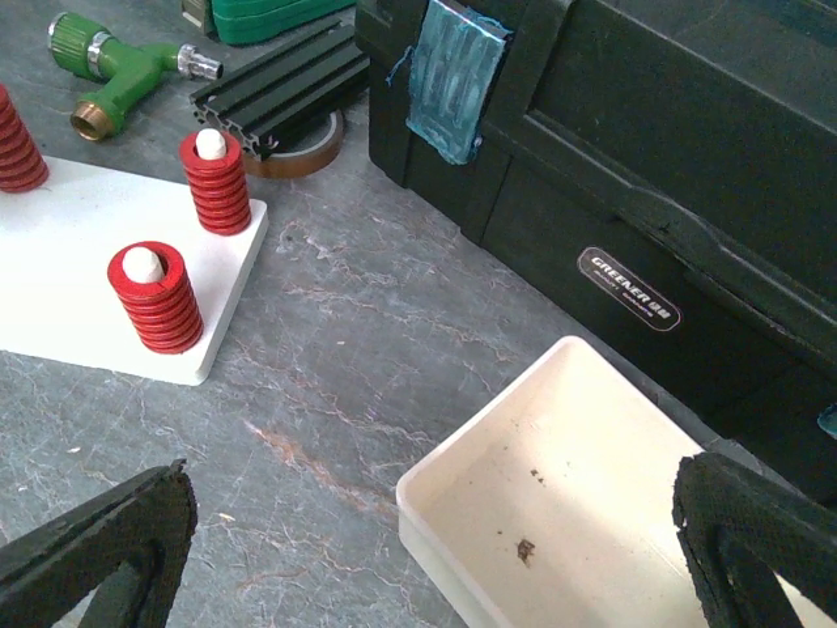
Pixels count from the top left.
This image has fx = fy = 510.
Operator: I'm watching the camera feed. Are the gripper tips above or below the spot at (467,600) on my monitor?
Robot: Above
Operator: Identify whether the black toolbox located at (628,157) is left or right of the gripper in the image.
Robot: Right
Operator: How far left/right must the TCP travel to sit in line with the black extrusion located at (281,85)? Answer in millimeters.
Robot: Left 96 mm
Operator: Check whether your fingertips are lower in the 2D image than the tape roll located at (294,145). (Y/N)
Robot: Y
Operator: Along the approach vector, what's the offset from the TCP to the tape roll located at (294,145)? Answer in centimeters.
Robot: 28.6 cm
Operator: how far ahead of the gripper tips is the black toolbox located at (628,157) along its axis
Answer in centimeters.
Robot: 16.0 cm
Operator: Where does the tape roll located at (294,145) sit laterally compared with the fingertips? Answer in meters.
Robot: Left 0.088 m
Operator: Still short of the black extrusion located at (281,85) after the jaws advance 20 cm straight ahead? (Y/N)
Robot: Y
